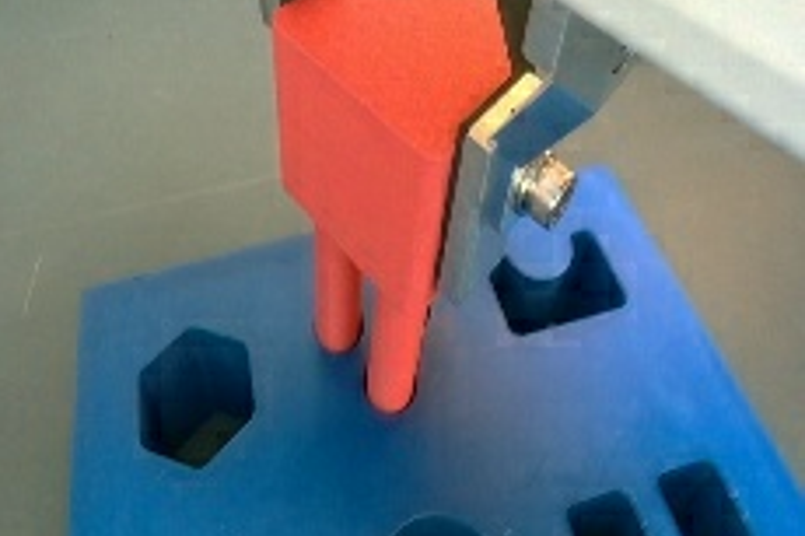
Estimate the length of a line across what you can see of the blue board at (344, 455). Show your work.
Physical size ≈ 23.3 cm
Edges: (75, 455), (775, 455)
Size in the image = 775 - 75 = 700 px
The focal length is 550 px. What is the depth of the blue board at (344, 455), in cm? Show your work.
Distance = focal length * physical size / size in the image = 550 * 23.3 / 700 = 18.3 cm
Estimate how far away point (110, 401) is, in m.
0.19
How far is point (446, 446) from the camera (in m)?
0.18
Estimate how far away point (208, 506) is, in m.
0.17
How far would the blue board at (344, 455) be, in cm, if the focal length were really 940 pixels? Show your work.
Distance = focal length * physical size / size in the image = 940 * 23.3 / 700 = 31.3 cm
